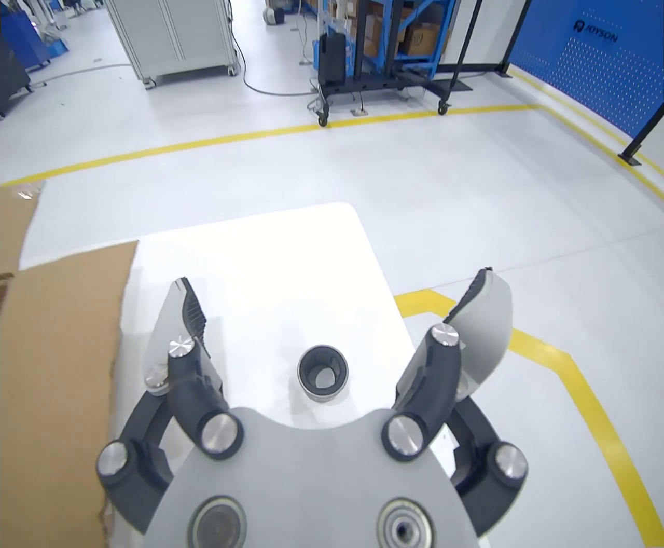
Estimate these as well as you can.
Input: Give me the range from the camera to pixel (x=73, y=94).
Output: Somewhere near 2295 mm.
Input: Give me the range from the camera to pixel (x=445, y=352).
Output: Somewhere near 73 mm.
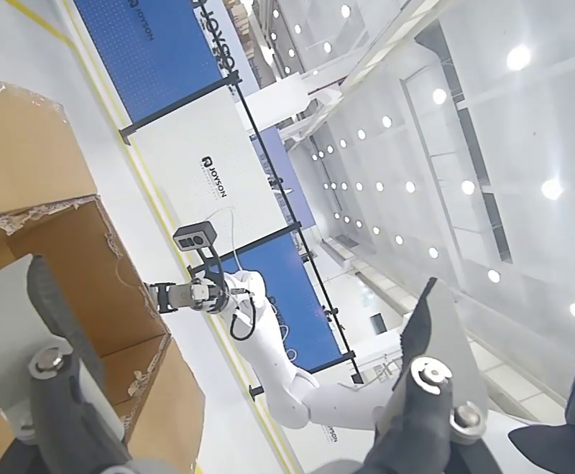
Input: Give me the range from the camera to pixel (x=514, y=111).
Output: Somewhere near 4727 mm.
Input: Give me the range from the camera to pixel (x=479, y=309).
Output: Somewhere near 6323 mm.
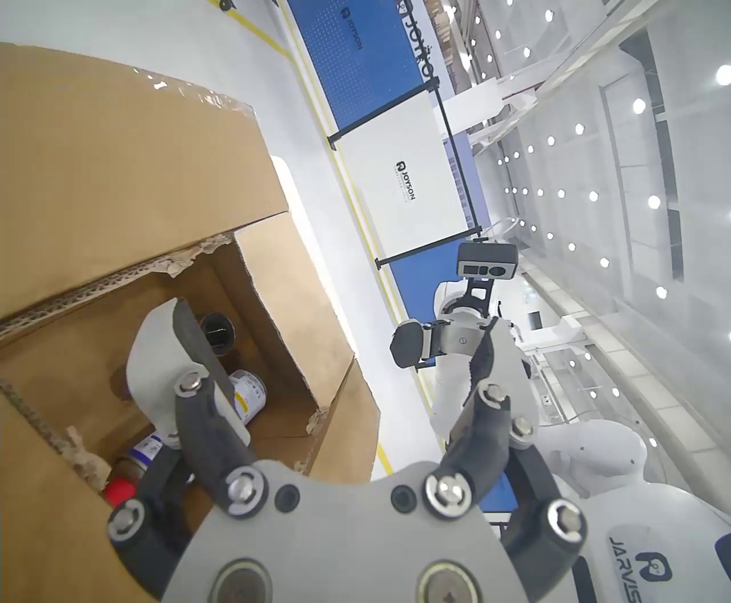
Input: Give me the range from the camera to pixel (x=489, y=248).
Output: Somewhere near 319 mm.
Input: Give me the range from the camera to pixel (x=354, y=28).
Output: Somewhere near 2349 mm.
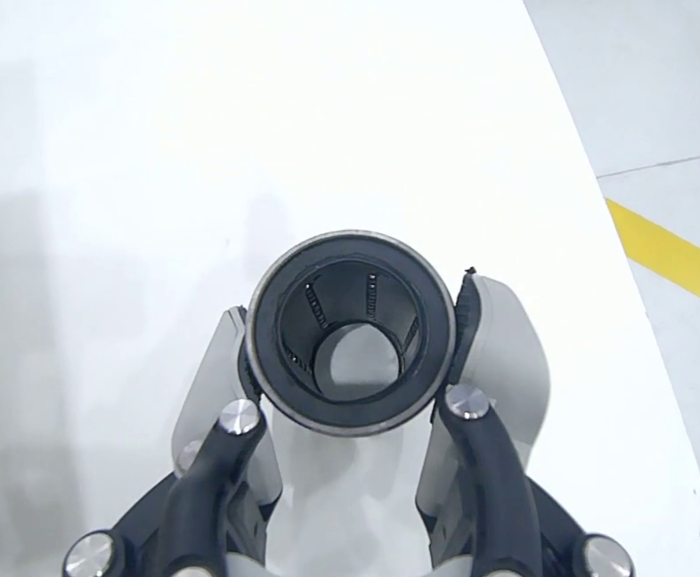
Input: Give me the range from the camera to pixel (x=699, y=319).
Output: Somewhere near 769 mm.
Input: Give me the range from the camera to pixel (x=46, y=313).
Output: Somewhere near 178 mm.
